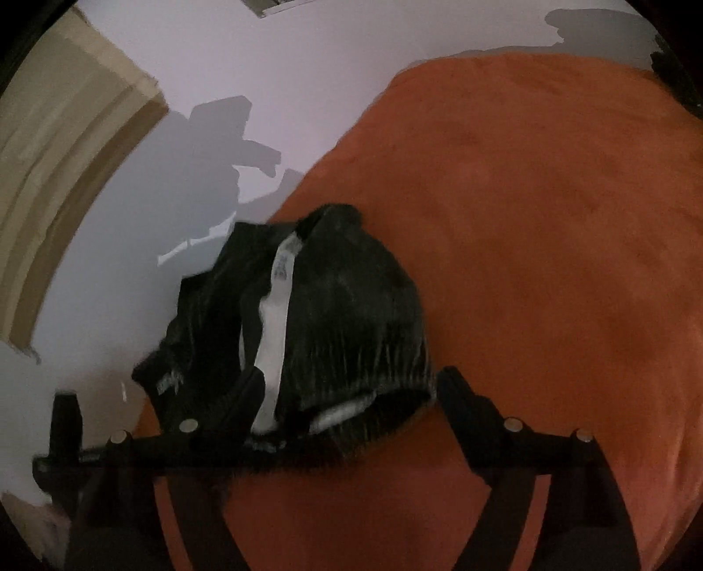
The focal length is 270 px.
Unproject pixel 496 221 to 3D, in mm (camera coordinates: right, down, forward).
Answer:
(138, -71, 226)

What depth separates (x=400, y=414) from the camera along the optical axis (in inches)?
6.71

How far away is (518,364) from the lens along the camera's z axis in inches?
6.12

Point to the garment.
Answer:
(351, 329)

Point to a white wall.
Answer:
[220, 65]

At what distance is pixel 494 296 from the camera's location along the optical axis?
192 millimetres

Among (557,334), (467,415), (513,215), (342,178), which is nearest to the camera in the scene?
(467,415)

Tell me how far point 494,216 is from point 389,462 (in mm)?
234

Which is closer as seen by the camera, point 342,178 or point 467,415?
point 467,415

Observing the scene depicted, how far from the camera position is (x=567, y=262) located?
0.547ft

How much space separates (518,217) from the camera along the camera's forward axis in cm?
21.4

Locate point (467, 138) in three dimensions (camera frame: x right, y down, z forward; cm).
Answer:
(16.5, -22.3, 31.4)

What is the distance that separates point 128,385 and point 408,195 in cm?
64.5

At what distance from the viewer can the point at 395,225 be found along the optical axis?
0.979 ft

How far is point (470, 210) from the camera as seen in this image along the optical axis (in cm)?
25.0

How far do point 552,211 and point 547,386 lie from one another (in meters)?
0.163

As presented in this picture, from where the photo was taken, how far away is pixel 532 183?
22.1 centimetres

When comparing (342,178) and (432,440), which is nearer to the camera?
(432,440)

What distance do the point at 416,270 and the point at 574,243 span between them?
0.499ft

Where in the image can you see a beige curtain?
[52,154]

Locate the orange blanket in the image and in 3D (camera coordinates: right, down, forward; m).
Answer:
(548, 219), at (0.181, -0.069, 0.194)
